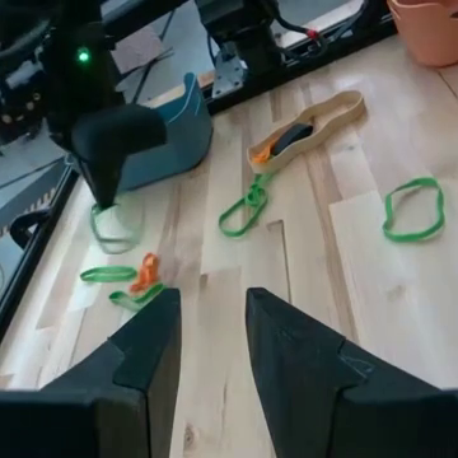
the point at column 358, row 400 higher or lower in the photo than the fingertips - lower
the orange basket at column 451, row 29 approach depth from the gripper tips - 35 cm
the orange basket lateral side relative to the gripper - right
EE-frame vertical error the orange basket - 11 cm up
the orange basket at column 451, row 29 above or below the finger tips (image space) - above
